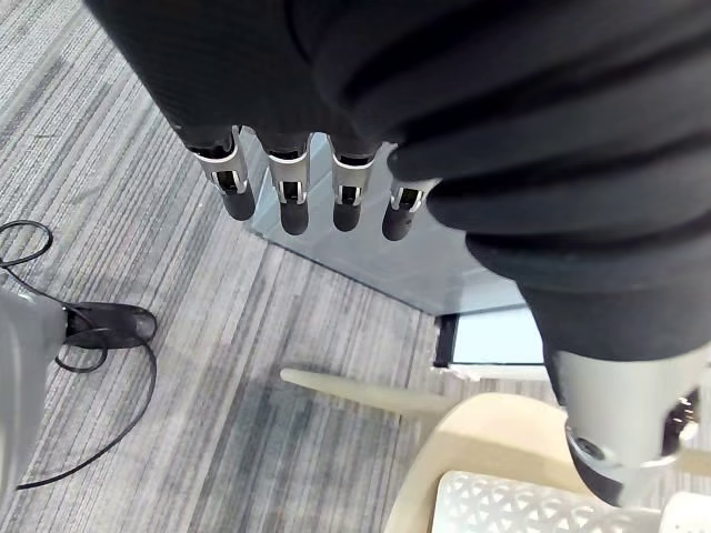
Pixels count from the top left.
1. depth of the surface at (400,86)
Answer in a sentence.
From where the picture was taken, the surface at (400,86) is about 2.1 inches away.
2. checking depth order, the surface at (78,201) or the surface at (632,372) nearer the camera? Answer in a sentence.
Depth-wise, of the surface at (78,201) and the surface at (632,372), the nearer is the surface at (632,372).
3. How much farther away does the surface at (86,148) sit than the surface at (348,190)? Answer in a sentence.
The surface at (86,148) is more remote from the camera than the surface at (348,190) by 15.4 inches.
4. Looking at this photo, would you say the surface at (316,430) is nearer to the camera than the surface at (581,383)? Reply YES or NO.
NO
